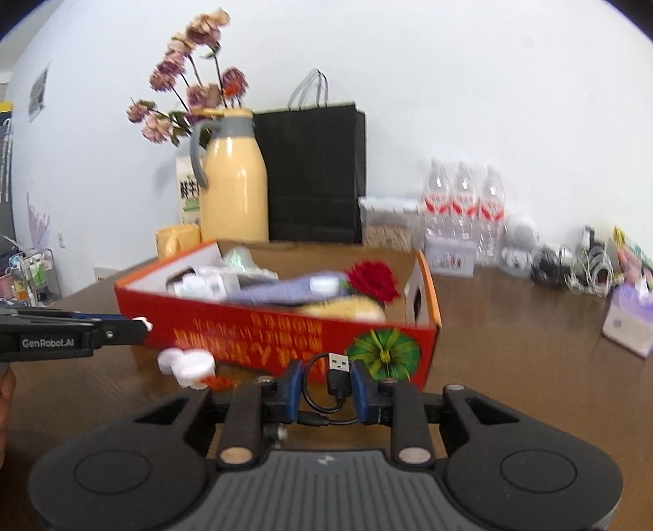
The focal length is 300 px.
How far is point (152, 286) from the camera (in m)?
0.334
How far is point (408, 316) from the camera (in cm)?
36.8
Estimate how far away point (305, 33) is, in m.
0.563
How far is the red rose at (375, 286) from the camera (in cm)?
29.3
